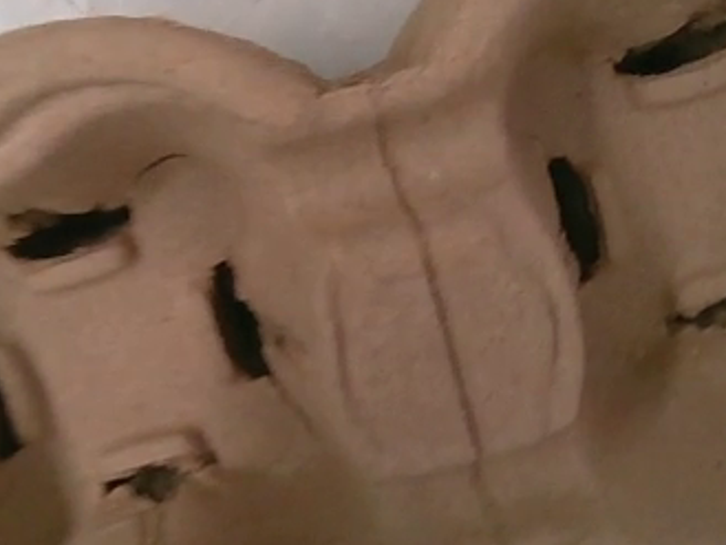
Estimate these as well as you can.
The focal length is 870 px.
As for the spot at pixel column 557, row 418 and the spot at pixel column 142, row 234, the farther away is the spot at pixel column 142, row 234.
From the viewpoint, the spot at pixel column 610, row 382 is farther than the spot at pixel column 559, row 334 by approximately 4.0 cm.
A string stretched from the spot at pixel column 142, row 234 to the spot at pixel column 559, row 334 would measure 7.1 cm.
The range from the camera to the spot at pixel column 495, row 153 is 11.0 cm.
